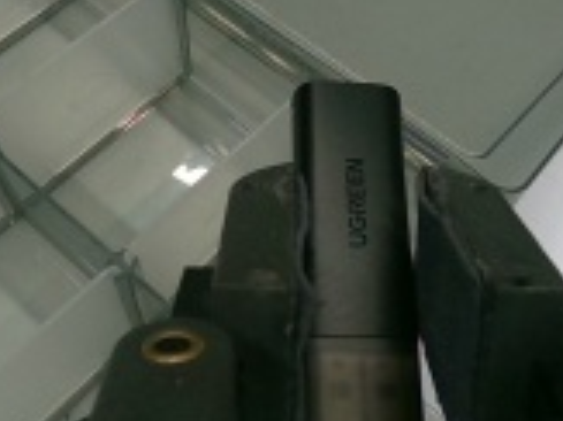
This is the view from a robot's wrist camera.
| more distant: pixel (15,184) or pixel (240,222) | pixel (15,184) |
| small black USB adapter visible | Yes. |
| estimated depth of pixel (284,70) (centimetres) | 19 |
